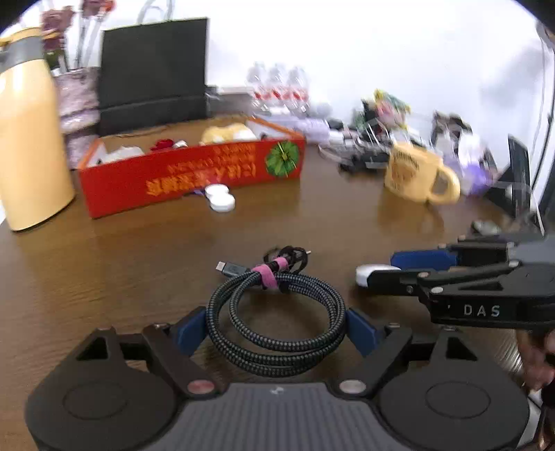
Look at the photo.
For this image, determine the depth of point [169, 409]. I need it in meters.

0.049 meters

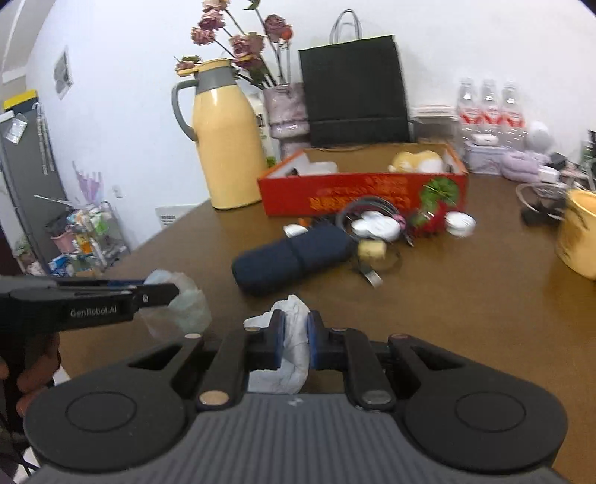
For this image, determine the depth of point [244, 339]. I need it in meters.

0.088 meters

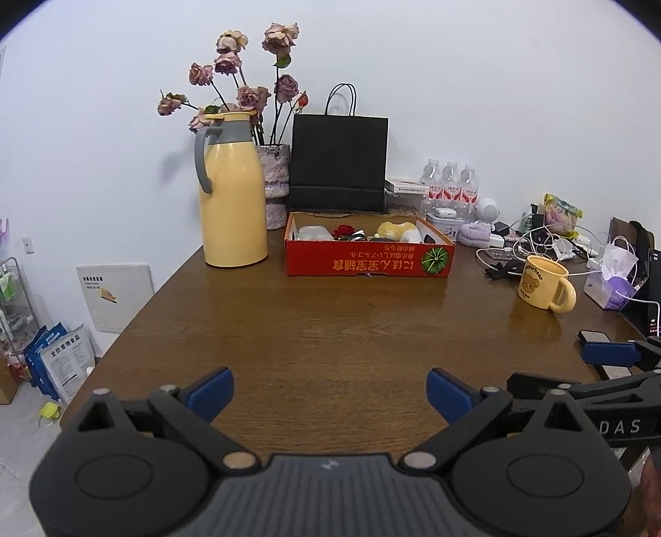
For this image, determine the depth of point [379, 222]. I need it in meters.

0.750 meters

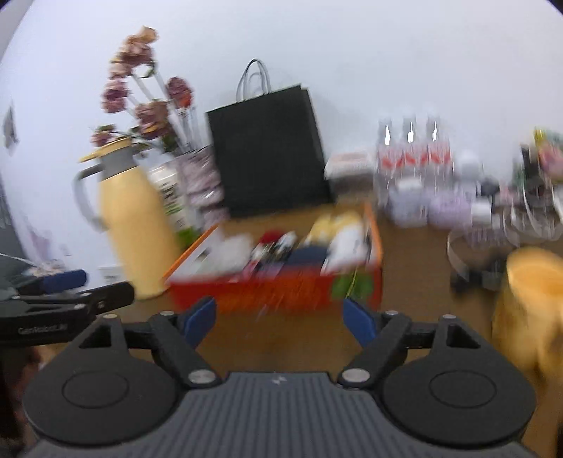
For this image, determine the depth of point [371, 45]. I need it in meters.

0.476 meters

